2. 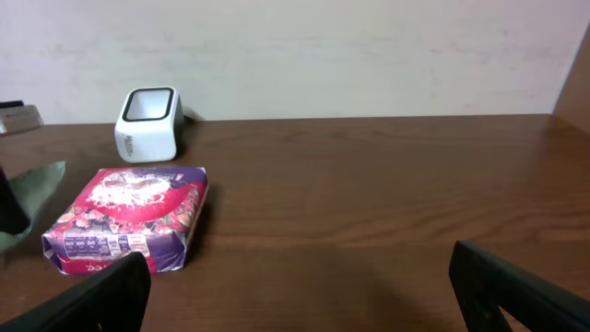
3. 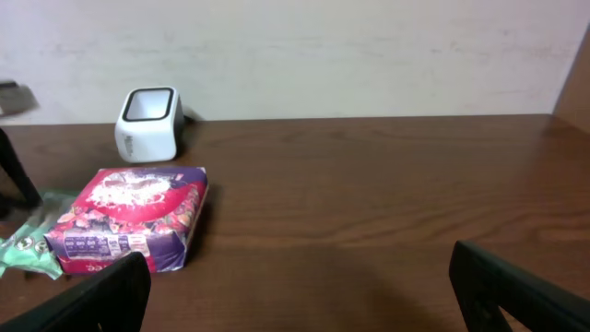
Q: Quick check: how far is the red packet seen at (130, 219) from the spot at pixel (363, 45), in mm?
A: 473 millimeters
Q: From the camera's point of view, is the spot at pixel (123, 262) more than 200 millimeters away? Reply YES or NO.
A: NO
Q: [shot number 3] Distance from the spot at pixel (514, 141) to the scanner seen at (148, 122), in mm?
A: 607 millimeters
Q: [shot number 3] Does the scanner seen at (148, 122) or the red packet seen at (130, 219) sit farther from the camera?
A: the scanner
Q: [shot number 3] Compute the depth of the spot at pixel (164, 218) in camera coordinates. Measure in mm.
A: 281 millimeters
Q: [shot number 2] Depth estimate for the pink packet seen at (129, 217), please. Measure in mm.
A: 278 millimeters
